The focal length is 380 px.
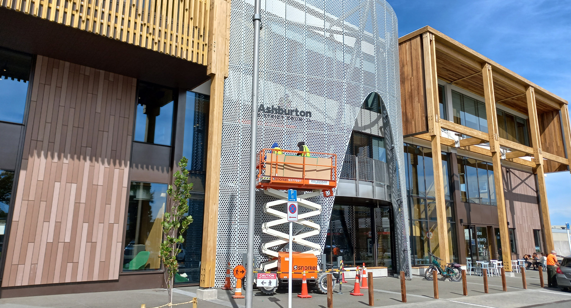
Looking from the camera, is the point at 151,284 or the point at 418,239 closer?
the point at 151,284

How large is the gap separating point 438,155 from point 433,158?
0.33 m

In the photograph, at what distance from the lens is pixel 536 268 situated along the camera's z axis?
26.6 m

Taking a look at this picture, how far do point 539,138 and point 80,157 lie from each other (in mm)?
30634

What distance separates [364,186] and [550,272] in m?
8.62

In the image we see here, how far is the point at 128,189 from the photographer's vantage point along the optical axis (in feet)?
44.4

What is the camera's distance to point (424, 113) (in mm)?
21625

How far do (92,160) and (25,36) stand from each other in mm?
4275

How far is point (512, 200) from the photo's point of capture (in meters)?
30.7

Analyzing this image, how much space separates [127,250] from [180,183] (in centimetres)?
515

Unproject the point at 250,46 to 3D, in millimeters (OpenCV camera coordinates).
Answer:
(-1484, -4619, 16109)

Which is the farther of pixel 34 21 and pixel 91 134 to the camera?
pixel 91 134

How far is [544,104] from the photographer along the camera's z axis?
1293 inches

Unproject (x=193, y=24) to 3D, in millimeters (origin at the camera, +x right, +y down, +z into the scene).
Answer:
(-3467, -4868, 14164)

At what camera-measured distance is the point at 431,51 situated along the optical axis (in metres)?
22.3

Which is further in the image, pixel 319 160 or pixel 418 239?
pixel 418 239

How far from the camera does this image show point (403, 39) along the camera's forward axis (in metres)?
23.6

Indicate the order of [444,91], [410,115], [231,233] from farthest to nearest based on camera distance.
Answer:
[444,91], [410,115], [231,233]

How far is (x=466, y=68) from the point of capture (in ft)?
85.2

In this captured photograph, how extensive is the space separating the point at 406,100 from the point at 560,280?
12.0 m

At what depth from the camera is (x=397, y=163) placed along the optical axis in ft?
64.4

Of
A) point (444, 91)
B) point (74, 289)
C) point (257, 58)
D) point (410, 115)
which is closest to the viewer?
point (257, 58)

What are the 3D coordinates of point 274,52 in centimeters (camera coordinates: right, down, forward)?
(-47, -450, 1670)
